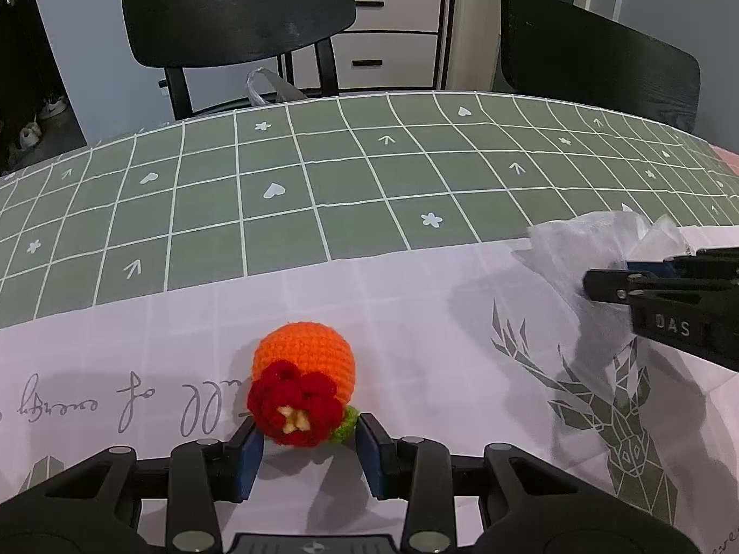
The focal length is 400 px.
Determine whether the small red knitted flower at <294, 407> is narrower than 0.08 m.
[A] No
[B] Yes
B
